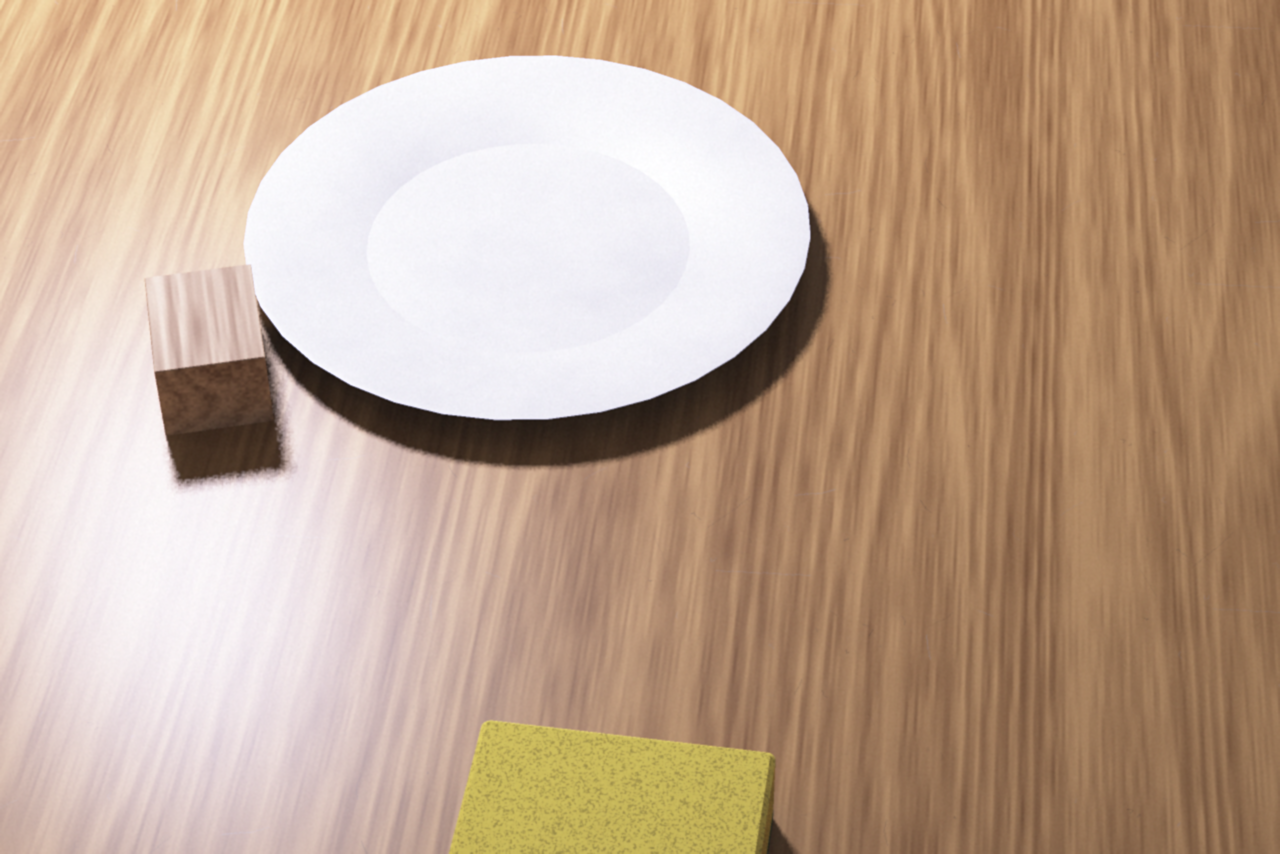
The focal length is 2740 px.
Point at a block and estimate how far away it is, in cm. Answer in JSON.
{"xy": [208, 349], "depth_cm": 113.1}
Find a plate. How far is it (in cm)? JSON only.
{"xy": [527, 237], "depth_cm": 123.2}
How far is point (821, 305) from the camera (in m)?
1.203
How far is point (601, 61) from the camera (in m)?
1.308
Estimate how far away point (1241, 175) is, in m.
1.266
